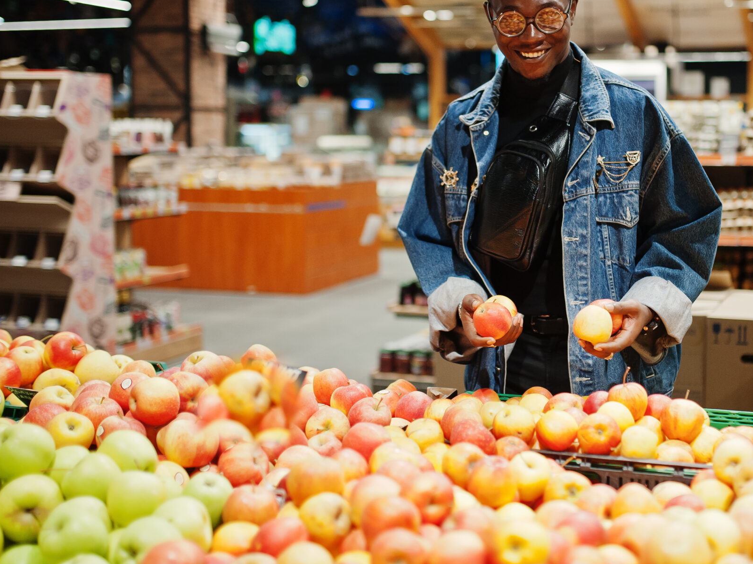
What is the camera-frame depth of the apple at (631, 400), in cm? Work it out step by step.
Edge pixels: (611, 386), (644, 414)
Real size parallel to the image plane ~ 7.9 cm
Size in the image = sqrt((644 - 611)**2 + (414 - 386)**2) = 43 px
Focal length ~ 1170 px
Depth = focal length * real size / size in the image = 1170 * 7.9 / 43 = 215.0 cm
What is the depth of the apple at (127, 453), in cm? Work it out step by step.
Edge pixels: (97, 450), (155, 450)
Real size parallel to the image plane ~ 7.9 cm
Size in the image = 155 - 97 = 58 px
Depth = focal length * real size / size in the image = 1170 * 7.9 / 58 = 159.4 cm
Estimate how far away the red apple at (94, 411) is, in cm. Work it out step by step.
Edge pixels: (72, 409), (122, 410)
Real size parallel to the image plane ~ 7.9 cm
Size in the image = sqrt((122 - 72)**2 + (410 - 409)**2) = 50 px
Depth = focal length * real size / size in the image = 1170 * 7.9 / 50 = 184.9 cm
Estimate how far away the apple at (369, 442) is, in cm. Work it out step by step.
Edge pixels: (355, 423), (388, 441)
Real size parallel to the image plane ~ 5.9 cm
Size in the image = sqrt((388 - 355)**2 + (441 - 423)**2) = 38 px
Depth = focal length * real size / size in the image = 1170 * 5.9 / 38 = 181.7 cm
